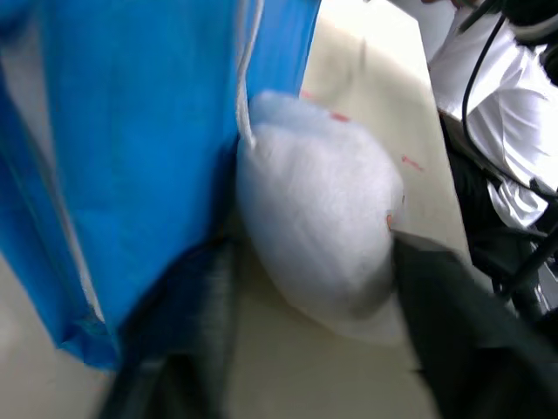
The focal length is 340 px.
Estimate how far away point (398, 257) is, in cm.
8.2
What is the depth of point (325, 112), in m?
0.094
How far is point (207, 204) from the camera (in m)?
0.083
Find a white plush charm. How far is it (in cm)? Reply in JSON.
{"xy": [320, 187], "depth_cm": 7.6}
